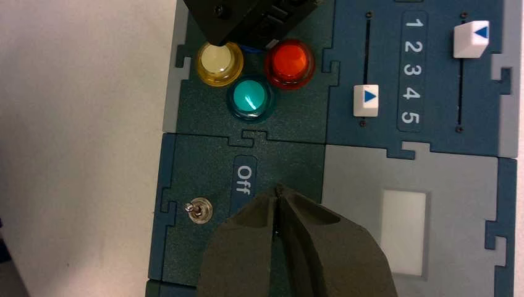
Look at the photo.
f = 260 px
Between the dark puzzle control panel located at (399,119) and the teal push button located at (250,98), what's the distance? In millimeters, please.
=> approximately 91 mm
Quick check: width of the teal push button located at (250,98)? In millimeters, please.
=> approximately 27 mm
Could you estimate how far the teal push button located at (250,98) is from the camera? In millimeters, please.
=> approximately 162 mm
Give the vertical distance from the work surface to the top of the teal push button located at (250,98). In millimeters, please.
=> approximately 92 mm
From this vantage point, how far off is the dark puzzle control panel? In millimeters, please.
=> approximately 158 mm
